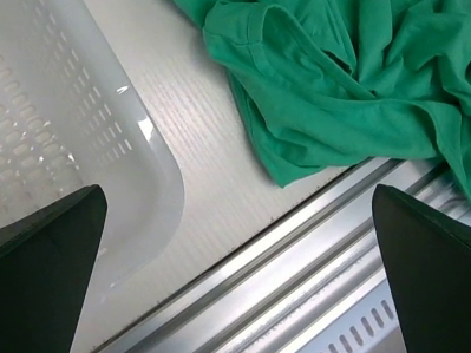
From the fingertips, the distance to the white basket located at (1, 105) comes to 220 mm.
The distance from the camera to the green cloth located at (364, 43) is 343 mm.
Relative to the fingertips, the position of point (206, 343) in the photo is lower.
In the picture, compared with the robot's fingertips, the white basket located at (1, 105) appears higher.
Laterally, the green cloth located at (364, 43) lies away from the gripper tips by 92 mm to the right.
